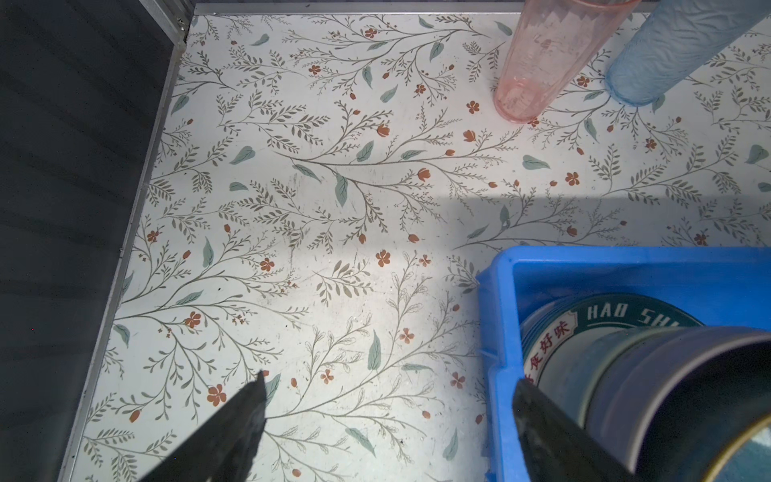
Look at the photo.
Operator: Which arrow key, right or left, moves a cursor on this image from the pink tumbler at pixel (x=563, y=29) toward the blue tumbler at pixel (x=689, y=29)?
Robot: Right.
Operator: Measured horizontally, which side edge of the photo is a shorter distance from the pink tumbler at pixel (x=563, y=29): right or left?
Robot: Right.
